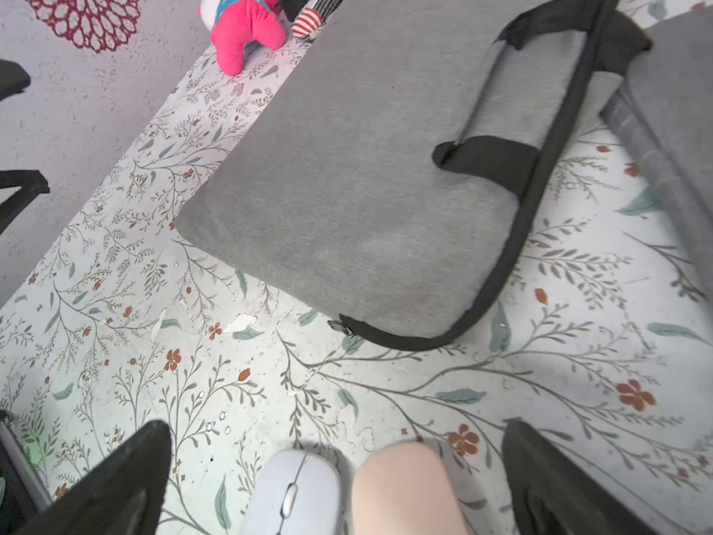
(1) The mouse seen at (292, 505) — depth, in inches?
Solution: 7.7
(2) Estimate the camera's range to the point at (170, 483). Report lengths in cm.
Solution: 25.4
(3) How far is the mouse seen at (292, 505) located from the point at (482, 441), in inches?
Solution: 4.4
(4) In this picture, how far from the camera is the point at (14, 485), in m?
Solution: 0.293
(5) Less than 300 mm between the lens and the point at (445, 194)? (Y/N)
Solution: Y
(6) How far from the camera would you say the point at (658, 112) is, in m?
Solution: 0.221
